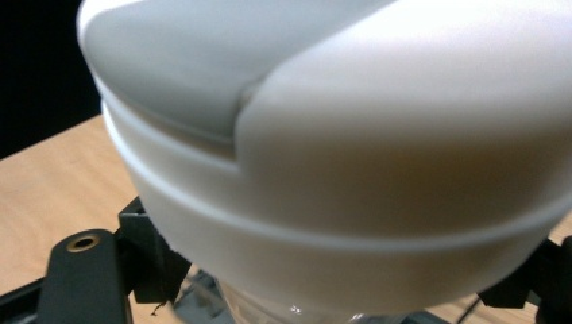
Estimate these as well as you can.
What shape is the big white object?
It is round, with smooth curved sides.
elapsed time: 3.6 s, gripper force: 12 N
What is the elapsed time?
The elapsed time is 3.6 s.
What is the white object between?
It is between the black gripper parts on the left and right.
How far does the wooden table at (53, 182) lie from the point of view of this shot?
13.9 in.
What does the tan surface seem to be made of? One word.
Wood
